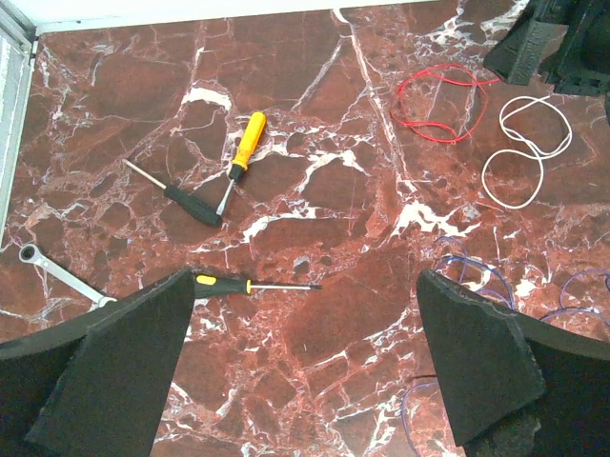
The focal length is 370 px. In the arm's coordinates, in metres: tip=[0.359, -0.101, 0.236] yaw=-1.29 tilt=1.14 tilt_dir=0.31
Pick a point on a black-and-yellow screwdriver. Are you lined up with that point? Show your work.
Black-and-yellow screwdriver: at (208, 286)
Where the gripper would land if it went straight down: (315, 308)
Gap right in the picture ≈ -0.108 m
Gap up in the picture ≈ 0.021 m
Picture right, in the arm's axes = (cos(yaw), sin(yaw)) = (cos(-1.29), sin(-1.29)) = (0.277, -0.961)
Picture up, in the arm's axes = (-sin(yaw), cos(yaw)) = (0.961, 0.277)
Move = gap right * picture right + gap up * picture up = -0.108 * (0.277, -0.961) + 0.021 * (0.961, 0.277) = (-0.010, 0.110) m
Target = tip + move = (0.359, -0.101) + (-0.010, 0.110) = (0.349, 0.009) m
Distance to move = sqrt((-0.010)^2 + 0.110^2) = 0.110 m
Lined up (within 0.02 m)? 0.110 >= 0.02, so no
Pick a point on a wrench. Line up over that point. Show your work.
Wrench: at (30, 254)
Where the gripper would land if it went straight down: (315, 308)
Gap right in the picture ≈ -0.320 m
Gap up in the picture ≈ 0.058 m
Picture right, in the arm's axes = (cos(yaw), sin(yaw)) = (cos(-1.29), sin(-1.29)) = (0.277, -0.961)
Picture up, in the arm's axes = (-sin(yaw), cos(yaw)) = (0.961, 0.277)
Move = gap right * picture right + gap up * picture up = -0.320 * (0.277, -0.961) + 0.058 * (0.961, 0.277) = (-0.033, 0.324) m
Target = tip + move = (0.359, -0.101) + (-0.033, 0.324) = (0.326, 0.223) m
Distance to move = sqrt((-0.033)^2 + 0.324^2) = 0.326 m
Lined up already (within 0.02 m)? 0.326 >= 0.02, so no
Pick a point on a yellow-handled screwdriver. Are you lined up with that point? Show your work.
Yellow-handled screwdriver: at (254, 128)
Where the gripper would land if it went straight down: (315, 308)
Gap right in the picture ≈ -0.069 m
Gap up in the picture ≈ 0.202 m
Picture right, in the arm's axes = (cos(yaw), sin(yaw)) = (cos(-1.29), sin(-1.29)) = (0.277, -0.961)
Picture up, in the arm's axes = (-sin(yaw), cos(yaw)) = (0.961, 0.277)
Move = gap right * picture right + gap up * picture up = -0.069 * (0.277, -0.961) + 0.202 * (0.961, 0.277) = (0.175, 0.122) m
Target = tip + move = (0.359, -0.101) + (0.175, 0.122) = (0.534, 0.021) m
Distance to move = sqrt(0.175^2 + 0.122^2) = 0.213 m
Lined up (within 0.02 m)? 0.213 >= 0.02, so no
